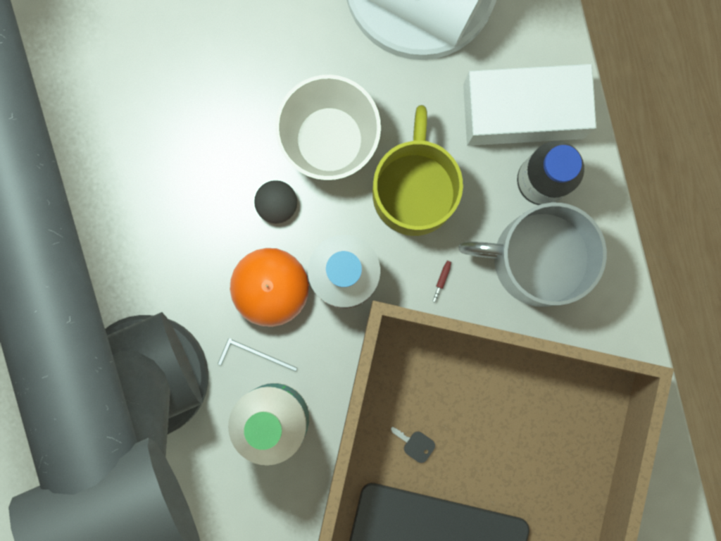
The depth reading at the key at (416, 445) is 1.4 m.
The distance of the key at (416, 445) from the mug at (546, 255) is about 0.2 m.
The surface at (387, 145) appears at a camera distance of 1.4 m.
